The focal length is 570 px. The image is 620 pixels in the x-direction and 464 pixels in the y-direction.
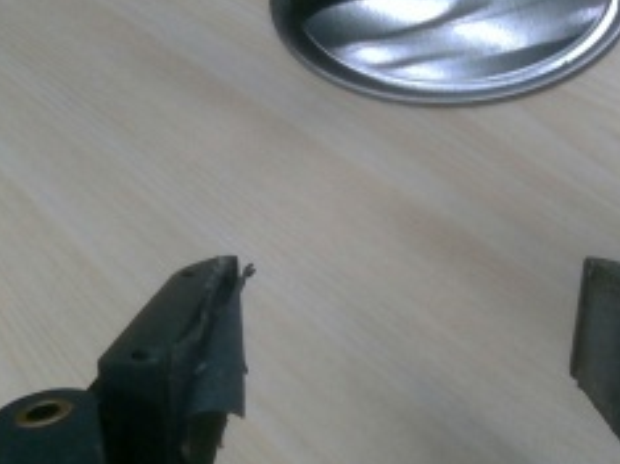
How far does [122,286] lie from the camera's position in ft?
0.597

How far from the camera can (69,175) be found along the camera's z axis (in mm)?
212

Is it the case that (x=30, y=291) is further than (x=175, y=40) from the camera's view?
No

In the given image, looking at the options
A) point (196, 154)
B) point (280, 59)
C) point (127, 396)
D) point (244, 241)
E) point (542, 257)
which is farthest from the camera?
point (280, 59)

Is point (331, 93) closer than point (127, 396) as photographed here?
No

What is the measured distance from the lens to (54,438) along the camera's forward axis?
0.062m

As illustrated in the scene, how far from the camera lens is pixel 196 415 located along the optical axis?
74mm

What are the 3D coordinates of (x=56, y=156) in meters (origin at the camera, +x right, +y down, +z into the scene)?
(-0.092, -0.027, 0.218)

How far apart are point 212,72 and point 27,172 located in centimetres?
7.8

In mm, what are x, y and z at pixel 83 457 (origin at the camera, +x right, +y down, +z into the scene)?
(-23, 23, 58)

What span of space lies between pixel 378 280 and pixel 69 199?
0.113 meters

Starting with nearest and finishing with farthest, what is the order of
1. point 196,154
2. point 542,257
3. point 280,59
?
point 542,257 < point 196,154 < point 280,59

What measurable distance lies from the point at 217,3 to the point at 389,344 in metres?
0.174

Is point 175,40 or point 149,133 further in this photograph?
point 175,40

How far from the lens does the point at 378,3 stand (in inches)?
9.10

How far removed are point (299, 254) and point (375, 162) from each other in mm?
43

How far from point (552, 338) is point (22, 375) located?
151 mm

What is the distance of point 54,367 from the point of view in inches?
6.70

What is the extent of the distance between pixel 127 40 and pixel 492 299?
0.610 ft

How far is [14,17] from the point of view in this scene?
0.273 meters

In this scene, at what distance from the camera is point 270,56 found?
9.08 inches

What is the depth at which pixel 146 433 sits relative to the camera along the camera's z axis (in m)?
0.068

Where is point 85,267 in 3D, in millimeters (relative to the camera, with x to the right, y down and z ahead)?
(-71, 12, 188)
